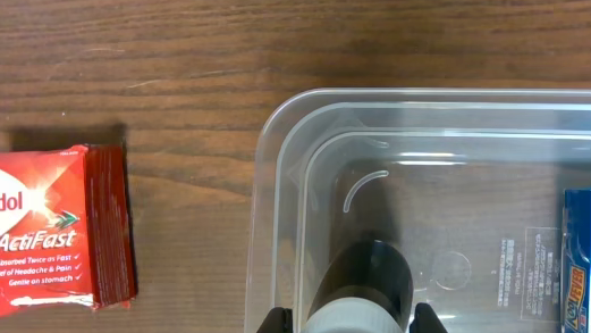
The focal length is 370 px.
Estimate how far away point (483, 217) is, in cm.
19.4
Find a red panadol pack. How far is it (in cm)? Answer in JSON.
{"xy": [52, 248], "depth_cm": 17.6}
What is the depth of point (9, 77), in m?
0.216
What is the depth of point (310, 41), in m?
0.202
